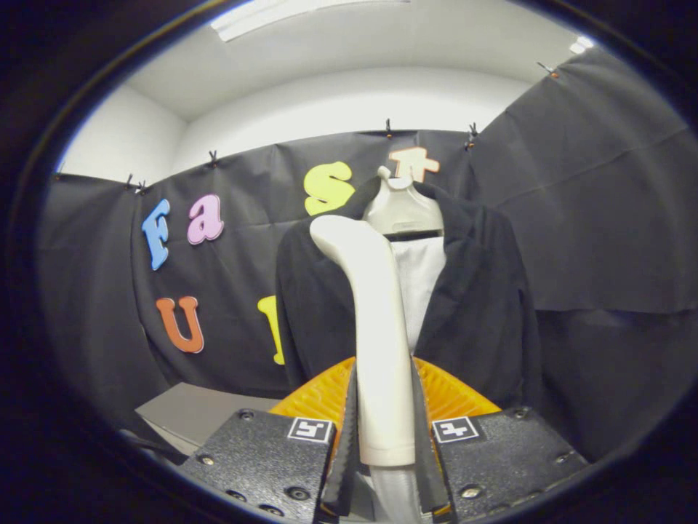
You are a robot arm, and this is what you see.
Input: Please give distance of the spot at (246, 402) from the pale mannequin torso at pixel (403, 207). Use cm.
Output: Around 70.8 centimeters.
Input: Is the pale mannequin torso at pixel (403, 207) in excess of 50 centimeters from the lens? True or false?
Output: False.
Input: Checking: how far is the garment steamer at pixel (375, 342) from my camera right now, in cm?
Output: Around 11.4 centimeters.
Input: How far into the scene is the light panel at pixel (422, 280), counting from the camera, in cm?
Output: Around 31.4 centimeters.
